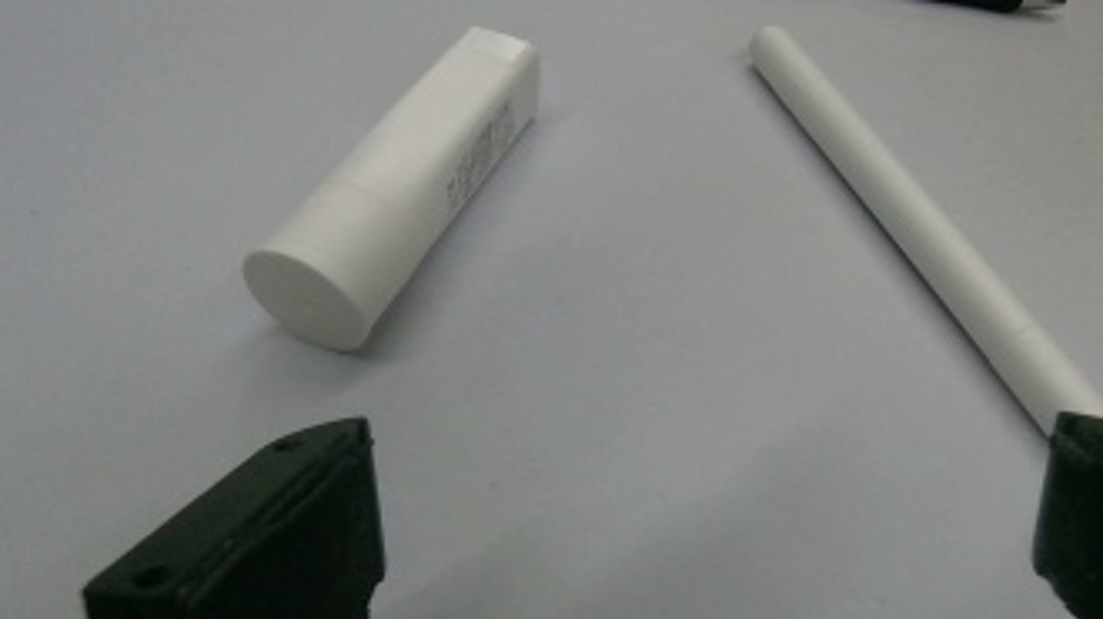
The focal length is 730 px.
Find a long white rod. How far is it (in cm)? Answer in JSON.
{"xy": [1037, 373], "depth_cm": 15.0}
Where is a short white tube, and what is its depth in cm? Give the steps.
Pixel: (329, 272)
Opposite edges: (361, 140), (447, 224)
Size in pixels = sqrt((447 - 361)^2 + (224 - 140)^2) = 120 px
True size: about 2.3 cm
Distance from the camera = focal length * true size / size in pixels = 730 * 2.3 / 120 = 14.0 cm
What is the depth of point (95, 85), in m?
0.182
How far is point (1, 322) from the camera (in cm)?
14.1
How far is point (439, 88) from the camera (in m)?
0.161
